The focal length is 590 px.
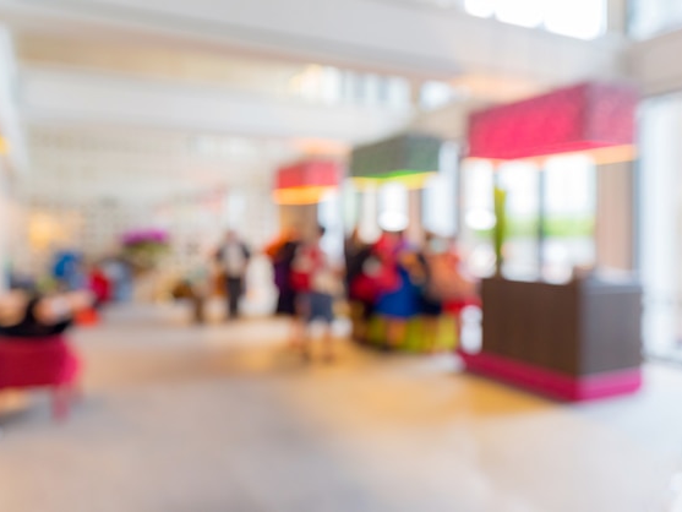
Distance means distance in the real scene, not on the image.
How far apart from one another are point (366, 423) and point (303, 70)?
10140 mm

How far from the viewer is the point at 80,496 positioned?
3131mm

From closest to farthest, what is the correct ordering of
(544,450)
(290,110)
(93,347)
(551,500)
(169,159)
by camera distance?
1. (551,500)
2. (544,450)
3. (93,347)
4. (290,110)
5. (169,159)

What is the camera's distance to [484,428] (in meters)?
4.28

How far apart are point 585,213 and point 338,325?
12.9 ft

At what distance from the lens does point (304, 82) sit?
13.3 m

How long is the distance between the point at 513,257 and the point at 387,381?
347 centimetres

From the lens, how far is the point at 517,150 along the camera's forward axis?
5.12 meters

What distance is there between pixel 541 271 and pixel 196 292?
5.25 m

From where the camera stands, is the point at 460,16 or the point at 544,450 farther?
the point at 460,16

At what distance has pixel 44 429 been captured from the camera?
4.24 metres

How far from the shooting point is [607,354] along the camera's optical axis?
5.04m

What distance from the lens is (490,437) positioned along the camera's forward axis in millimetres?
4068

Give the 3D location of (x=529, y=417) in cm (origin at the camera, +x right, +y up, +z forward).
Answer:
(145, -123, 456)

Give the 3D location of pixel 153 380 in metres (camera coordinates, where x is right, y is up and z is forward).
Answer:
(-1.82, -1.21, 5.70)

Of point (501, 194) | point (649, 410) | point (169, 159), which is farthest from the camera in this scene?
point (169, 159)

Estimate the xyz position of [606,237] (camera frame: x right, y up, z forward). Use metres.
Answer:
(3.02, 0.22, 6.76)

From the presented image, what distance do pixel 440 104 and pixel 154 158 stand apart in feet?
20.7

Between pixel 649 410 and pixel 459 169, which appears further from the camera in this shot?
pixel 459 169

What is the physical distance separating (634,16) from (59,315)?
4.22 meters

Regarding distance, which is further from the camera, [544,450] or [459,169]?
[459,169]

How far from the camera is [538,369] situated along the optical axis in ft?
17.3

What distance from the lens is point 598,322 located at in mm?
4997
